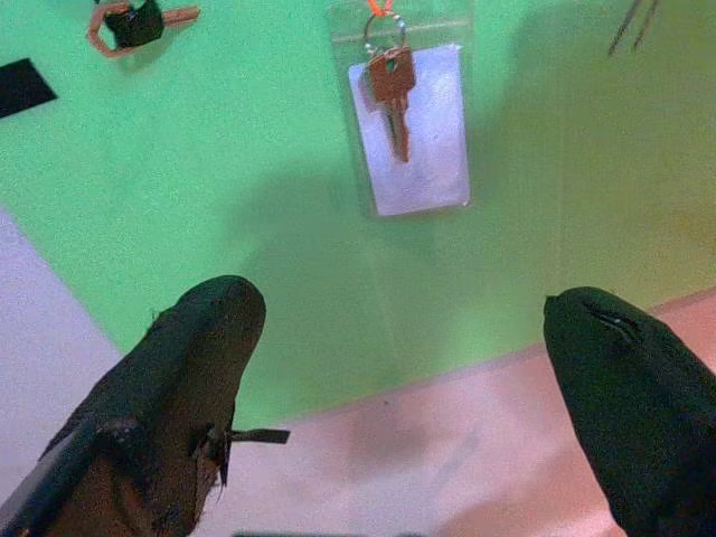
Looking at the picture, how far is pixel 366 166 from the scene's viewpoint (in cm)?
21.9

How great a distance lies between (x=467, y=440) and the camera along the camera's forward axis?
380 mm

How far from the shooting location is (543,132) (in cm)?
22.6

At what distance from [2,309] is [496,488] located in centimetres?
42.3

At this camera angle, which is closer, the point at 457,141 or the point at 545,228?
the point at 457,141

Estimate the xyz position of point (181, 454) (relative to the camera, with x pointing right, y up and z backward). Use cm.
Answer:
(-2.6, -2.7, -6.6)

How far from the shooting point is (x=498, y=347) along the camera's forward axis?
316 mm

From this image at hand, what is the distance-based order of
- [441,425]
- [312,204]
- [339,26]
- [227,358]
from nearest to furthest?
1. [227,358]
2. [339,26]
3. [312,204]
4. [441,425]

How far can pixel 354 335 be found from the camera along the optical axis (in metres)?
0.284

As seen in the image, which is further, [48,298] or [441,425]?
[441,425]

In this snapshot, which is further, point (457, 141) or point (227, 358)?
point (457, 141)

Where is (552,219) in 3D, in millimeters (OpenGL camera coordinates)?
(108, 27, -258)

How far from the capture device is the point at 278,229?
233 mm

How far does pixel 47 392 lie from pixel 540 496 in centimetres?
45.0

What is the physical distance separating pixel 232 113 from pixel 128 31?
0.050 m

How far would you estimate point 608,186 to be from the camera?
25.2cm

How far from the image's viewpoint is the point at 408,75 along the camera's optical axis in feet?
0.634

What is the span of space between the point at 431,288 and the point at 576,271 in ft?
0.311

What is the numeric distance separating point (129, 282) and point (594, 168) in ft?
0.831

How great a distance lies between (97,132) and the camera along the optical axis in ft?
0.629

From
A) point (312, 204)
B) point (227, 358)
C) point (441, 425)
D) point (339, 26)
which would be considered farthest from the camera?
point (441, 425)

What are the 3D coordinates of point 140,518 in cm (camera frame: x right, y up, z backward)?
(-2.9, -3.3, -6.0)

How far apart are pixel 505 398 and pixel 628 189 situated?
18.1 centimetres
